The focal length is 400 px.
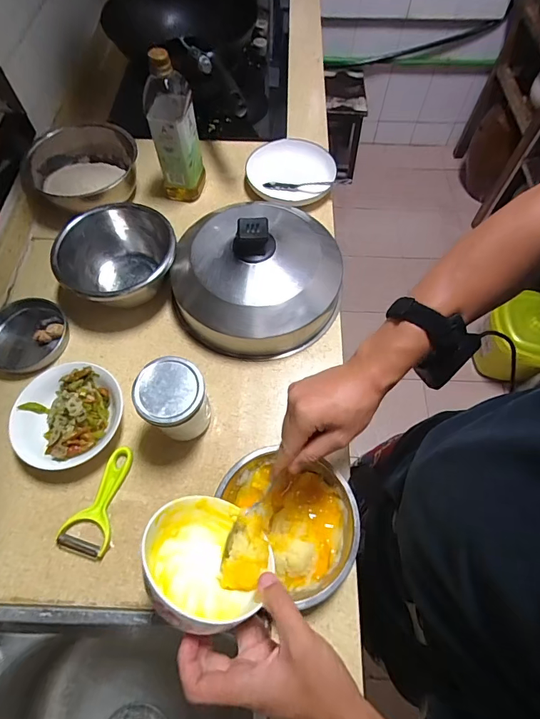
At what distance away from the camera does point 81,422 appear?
1.809 feet

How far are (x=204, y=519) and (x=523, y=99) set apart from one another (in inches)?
75.81

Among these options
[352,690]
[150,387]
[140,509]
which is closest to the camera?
[352,690]

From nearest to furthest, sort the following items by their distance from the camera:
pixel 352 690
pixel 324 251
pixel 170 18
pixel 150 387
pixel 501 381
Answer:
pixel 352 690, pixel 150 387, pixel 324 251, pixel 170 18, pixel 501 381

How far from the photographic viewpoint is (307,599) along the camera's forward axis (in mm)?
457

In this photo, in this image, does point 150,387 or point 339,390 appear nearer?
point 339,390

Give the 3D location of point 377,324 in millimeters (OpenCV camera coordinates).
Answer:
(453, -153, 1656)

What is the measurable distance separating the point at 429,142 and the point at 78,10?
1.82 metres

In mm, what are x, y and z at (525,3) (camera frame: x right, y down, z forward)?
(952, -1332, 1405)

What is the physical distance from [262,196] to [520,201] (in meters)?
0.52

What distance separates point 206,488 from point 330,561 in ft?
0.62

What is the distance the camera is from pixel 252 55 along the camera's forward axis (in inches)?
39.75

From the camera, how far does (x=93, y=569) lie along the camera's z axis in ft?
1.71

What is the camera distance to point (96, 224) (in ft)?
2.20

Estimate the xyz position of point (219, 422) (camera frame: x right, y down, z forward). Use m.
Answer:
(-0.075, 0.092, 0.600)

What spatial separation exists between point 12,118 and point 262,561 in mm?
923

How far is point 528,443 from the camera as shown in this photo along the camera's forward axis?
28.8 centimetres

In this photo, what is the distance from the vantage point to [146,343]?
0.66 meters

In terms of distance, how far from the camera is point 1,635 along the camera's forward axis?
50.5 centimetres

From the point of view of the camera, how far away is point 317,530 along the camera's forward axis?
1.641 feet

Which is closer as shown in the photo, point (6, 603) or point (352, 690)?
point (352, 690)

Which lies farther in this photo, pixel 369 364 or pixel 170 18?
pixel 170 18

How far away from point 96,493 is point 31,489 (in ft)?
0.30
